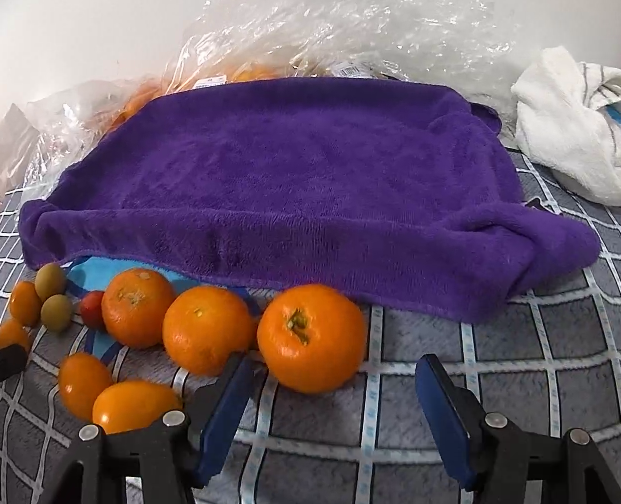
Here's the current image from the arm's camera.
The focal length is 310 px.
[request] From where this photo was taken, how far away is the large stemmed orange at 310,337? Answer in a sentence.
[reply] The large stemmed orange at 310,337 appears at a camera distance of 10.0 centimetres.
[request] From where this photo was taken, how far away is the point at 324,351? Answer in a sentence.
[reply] The point at 324,351 appears at a camera distance of 9.9 centimetres.
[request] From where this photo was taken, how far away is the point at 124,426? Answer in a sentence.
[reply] The point at 124,426 appears at a camera distance of 8.9 centimetres.
